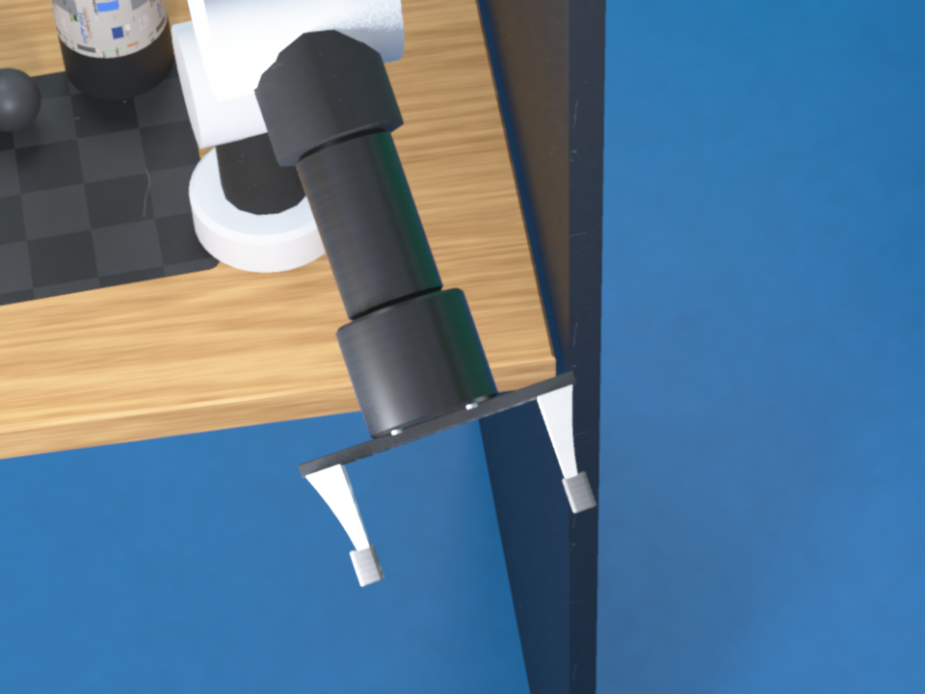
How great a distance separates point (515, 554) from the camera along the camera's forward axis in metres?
2.275

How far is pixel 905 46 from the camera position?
280.5 centimetres

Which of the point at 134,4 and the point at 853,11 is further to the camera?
the point at 853,11

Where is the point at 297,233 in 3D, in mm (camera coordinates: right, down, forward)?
(-105, -72, 1671)

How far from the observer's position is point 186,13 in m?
1.851

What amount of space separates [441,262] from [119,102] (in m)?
0.266

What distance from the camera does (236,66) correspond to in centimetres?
113.7

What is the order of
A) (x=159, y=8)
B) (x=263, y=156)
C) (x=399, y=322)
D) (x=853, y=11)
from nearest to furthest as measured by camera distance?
(x=399, y=322) < (x=263, y=156) < (x=159, y=8) < (x=853, y=11)

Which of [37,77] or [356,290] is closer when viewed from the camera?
[356,290]

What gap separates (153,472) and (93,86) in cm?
75.0

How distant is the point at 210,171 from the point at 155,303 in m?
0.095

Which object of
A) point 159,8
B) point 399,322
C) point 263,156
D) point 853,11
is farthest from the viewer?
point 853,11

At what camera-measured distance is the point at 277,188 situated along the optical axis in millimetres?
1661

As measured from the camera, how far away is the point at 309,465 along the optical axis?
114.6cm

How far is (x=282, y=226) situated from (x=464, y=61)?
218 millimetres

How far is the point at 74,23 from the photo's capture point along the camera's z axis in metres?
1.749

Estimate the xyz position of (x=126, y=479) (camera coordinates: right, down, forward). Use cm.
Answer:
(-31.5, 12.4, 247.5)

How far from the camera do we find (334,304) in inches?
66.02

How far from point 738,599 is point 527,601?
0.829 ft

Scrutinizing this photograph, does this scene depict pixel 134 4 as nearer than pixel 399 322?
No

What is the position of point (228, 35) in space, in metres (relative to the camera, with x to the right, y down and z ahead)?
(-0.100, -0.133, 1.128)

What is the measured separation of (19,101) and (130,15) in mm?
94

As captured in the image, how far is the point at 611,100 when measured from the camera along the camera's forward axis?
276.8 centimetres
